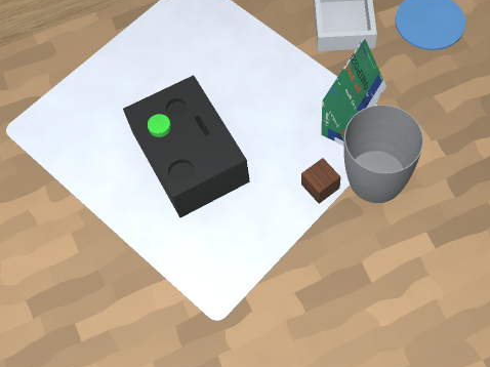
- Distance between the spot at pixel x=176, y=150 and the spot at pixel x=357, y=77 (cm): 25.8
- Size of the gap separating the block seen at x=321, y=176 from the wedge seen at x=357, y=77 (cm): 4.6
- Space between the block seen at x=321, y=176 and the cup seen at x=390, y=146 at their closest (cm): 0.9
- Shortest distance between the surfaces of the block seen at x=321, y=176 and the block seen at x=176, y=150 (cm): 6.8
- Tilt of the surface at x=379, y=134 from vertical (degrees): 7
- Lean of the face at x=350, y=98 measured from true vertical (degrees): 26
